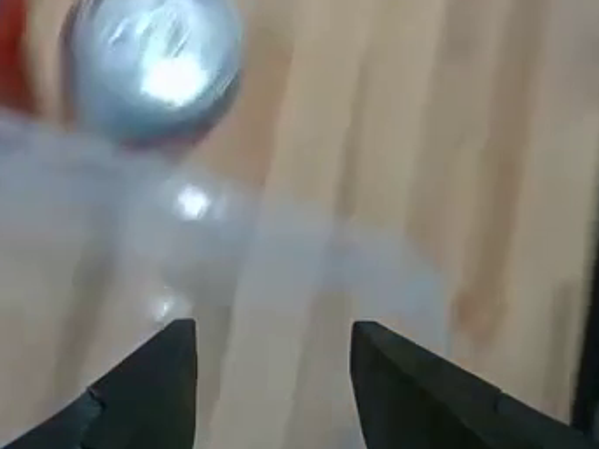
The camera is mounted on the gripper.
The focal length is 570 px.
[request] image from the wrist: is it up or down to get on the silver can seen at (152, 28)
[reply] up
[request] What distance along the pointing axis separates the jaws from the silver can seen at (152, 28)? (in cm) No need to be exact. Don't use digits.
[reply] ten centimetres
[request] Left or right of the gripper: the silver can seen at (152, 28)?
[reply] left
